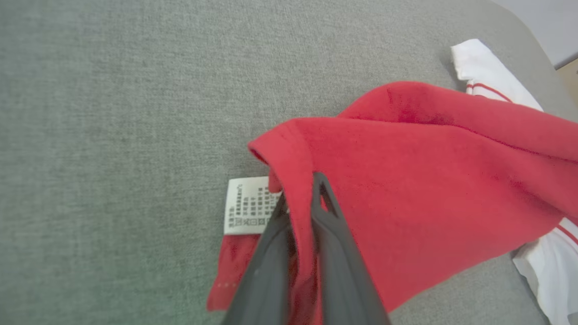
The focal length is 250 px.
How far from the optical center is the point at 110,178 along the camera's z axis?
0.105m

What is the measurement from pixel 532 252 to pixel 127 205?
0.880ft

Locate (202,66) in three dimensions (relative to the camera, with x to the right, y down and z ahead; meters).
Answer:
(-0.046, -0.051, 0.137)

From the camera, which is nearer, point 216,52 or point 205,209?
point 205,209

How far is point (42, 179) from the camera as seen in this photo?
0.097 metres

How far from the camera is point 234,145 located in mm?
127

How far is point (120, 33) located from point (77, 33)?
0.060ft

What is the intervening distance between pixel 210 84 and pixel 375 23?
161 millimetres

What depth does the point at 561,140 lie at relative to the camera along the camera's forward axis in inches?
6.09

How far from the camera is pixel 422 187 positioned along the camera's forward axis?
0.142 metres

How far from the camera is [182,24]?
0.472ft

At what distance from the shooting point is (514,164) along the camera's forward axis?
0.157 metres

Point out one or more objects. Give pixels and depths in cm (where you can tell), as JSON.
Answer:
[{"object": "garment", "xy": [434, 183], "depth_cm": 14.6}, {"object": "white care label", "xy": [246, 203]}]

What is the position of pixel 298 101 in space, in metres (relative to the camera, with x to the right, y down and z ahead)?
(0.007, -0.036, 0.150)

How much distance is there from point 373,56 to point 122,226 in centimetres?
19.4

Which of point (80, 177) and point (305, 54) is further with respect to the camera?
point (305, 54)

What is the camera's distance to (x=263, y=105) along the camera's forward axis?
0.462 ft

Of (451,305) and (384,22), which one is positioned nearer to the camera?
(451,305)
